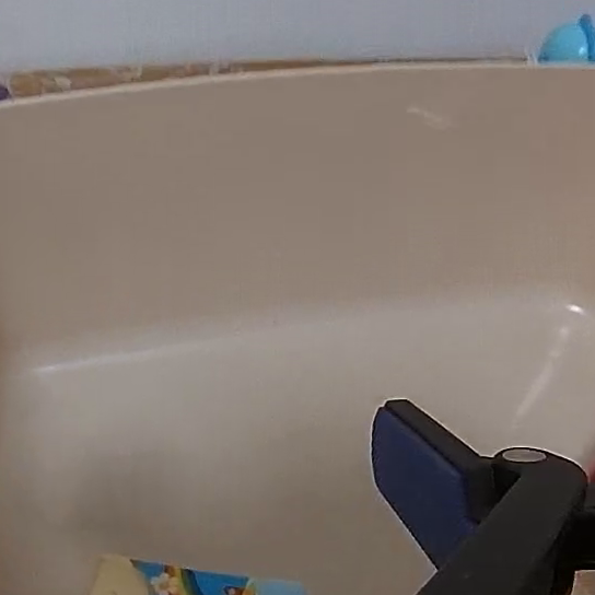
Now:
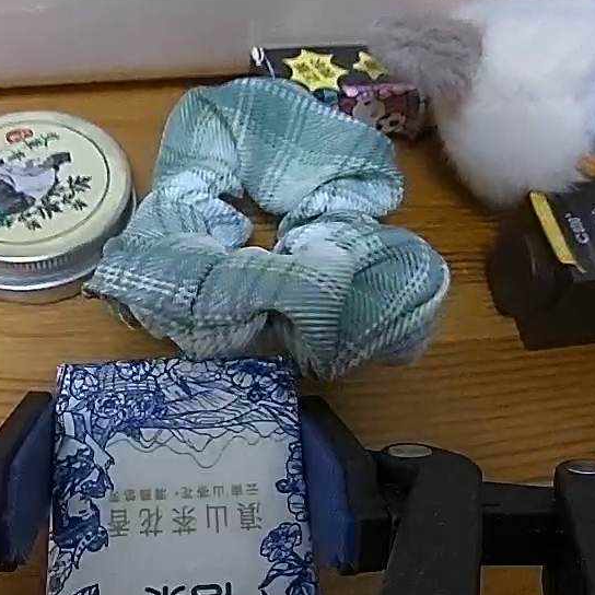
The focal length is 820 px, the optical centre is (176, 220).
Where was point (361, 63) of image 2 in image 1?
out of view
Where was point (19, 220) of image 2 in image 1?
out of view
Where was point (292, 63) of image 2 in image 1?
out of view
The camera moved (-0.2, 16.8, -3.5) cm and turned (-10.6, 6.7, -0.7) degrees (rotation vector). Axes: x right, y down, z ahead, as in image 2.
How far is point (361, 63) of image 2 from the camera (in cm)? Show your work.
Same point in image 1: out of view, so can't triangulate
Depth by eye ≈ 23.6 cm
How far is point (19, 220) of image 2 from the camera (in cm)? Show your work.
Same point in image 1: out of view, so can't triangulate
Depth by eye ≈ 19.2 cm
